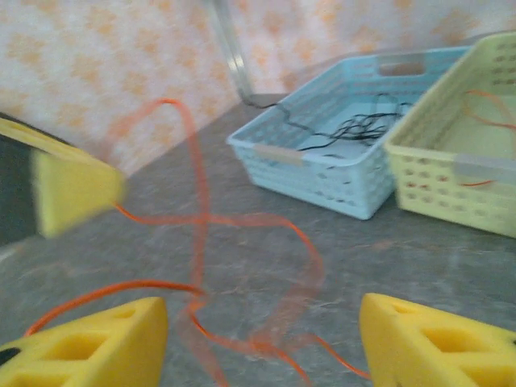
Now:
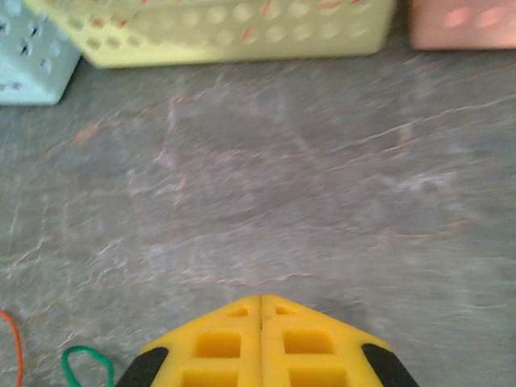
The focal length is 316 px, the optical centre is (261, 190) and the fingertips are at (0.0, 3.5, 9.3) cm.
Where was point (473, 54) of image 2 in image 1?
out of view
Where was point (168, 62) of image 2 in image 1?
[459, 222]
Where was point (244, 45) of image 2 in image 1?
out of view
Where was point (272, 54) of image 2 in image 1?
out of view
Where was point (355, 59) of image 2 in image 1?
out of view
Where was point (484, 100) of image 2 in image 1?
out of view
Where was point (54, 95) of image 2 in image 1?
[368, 215]
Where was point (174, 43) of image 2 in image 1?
[473, 214]
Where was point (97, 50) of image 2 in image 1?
[410, 200]
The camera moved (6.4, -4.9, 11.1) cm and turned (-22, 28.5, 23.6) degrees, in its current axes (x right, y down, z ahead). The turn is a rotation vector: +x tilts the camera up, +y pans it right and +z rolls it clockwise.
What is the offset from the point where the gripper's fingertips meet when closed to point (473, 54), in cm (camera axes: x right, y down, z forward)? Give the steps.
Match in image 1: out of view, so can't triangulate
Depth by eye: about 17.1 cm
Right of the camera: about 11.6 cm
Down from the camera: about -7.5 cm
From the fingertips = (right, down, depth) - fingertips = (11.6, -7.5, 17.1) - (0.0, 3.5, 9.3) = (11.6, -11.0, 7.8) cm
If I closed now, would that point be between the fingertips? no
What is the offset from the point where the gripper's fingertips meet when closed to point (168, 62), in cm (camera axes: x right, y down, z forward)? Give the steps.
Match in image 1: (459, 222)
Lens distortion: small
Corrected for the turn = (459, 222) rotated by (22, -28.5, -23.6) degrees = (262, 58)
Shift in x = 262 - 168 = 94 px
Pixels from centre = 262 - 261 = 1 px
Depth = (focal length * move right - pixels from centre * move ahead) / shift = (316 * 6.4 - 1 * 11.1) / 94 = (2022.4 - 11.1) / 94 = 2011.3 / 94 = 21.4 cm
Right of the camera = (x - centre x) * depth / focal length = (168 - 261) * 21.4 / 316 = -6.3 cm
Down from the camera = (y - centre y) * depth / focal length = (62 - 190) * 21.4 / 316 = -8.7 cm
From the fingertips = (right, down, depth) - fingertips = (-6.3, -8.7, 21.4) - (0.0, 3.5, 9.3) = (-6.3, -12.2, 12.1) cm
If I closed now, would that point be between the fingertips? no
